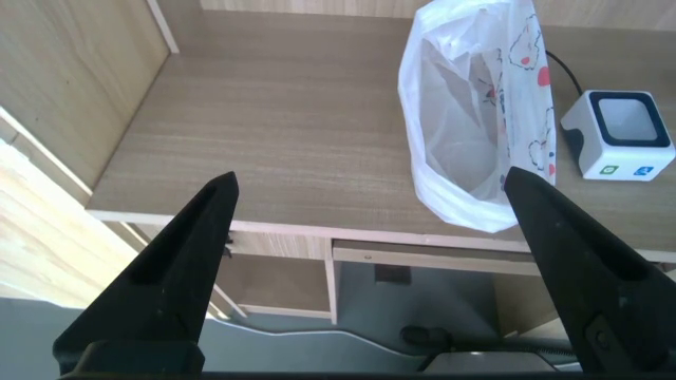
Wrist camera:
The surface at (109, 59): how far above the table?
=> 8.3 centimeters
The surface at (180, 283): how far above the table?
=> 29.8 centimeters
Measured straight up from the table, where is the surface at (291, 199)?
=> 0.0 centimeters
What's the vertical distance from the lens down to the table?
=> 38.2 centimeters
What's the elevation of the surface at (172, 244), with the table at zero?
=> 29.9 centimeters
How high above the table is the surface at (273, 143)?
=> 0.0 centimeters
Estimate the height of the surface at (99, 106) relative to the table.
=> 5.5 centimeters
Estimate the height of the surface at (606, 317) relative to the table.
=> 30.0 centimeters
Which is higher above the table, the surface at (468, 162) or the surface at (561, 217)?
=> the surface at (561, 217)
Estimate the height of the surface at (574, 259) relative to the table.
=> 29.7 centimeters
